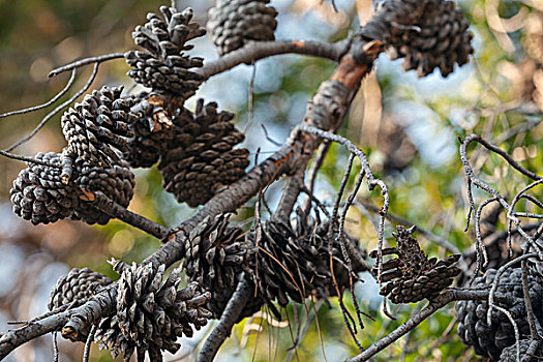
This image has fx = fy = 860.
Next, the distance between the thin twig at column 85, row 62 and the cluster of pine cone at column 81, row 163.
Around 8.2 centimetres
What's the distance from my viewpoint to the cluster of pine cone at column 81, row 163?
Around 54.0 centimetres
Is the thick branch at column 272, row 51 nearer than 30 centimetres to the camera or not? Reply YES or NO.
NO
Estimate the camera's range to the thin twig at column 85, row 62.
Around 58.3 centimetres
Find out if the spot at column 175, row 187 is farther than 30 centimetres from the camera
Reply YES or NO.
YES
